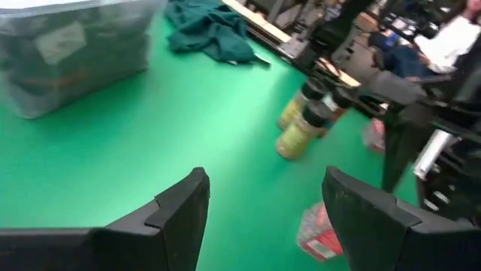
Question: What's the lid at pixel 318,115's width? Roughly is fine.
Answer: About 4 cm

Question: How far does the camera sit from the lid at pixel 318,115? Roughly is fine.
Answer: About 36 cm

